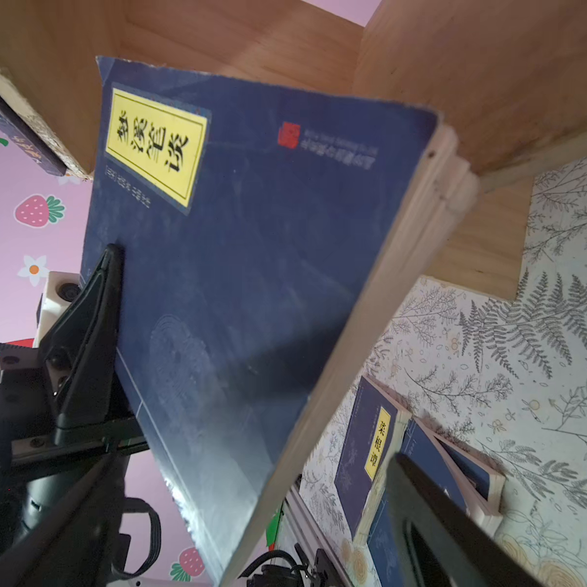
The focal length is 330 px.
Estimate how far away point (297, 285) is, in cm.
8.0
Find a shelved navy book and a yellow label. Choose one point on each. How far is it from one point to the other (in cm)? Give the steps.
Shelved navy book: pixel (278, 206), depth ≈ 8.5 cm
Yellow label: pixel (154, 133), depth ≈ 13.6 cm
Difference in the image plane ≈ 6.2 cm
Depth difference = 13.6 - 8.5 = 5.1 cm
Total distance = √(difference in the image plane² + depth difference²) = √(6.2² + 5.1²) = 8.0 cm
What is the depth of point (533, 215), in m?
0.34
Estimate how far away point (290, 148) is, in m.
0.08
